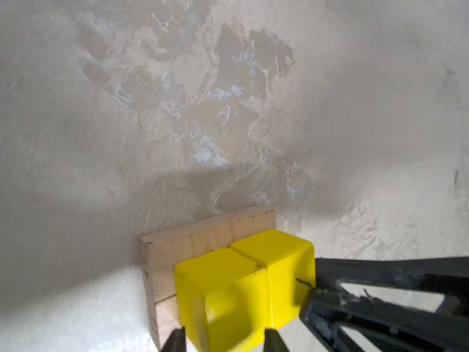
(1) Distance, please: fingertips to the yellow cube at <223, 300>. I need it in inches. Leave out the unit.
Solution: 0.3
